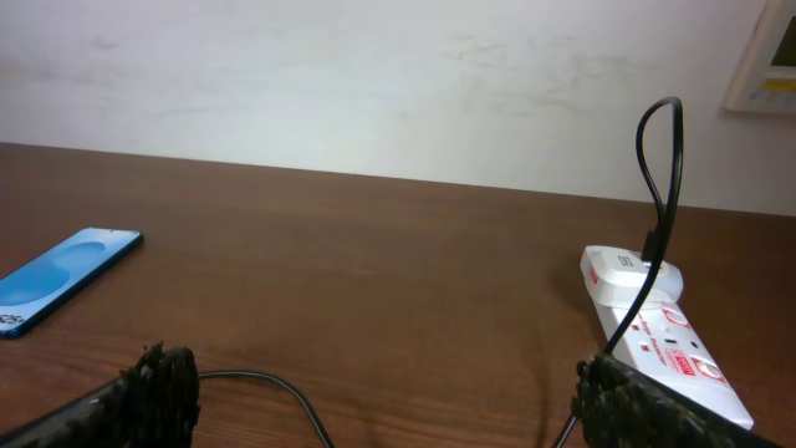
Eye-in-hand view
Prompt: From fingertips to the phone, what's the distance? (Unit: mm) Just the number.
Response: 428

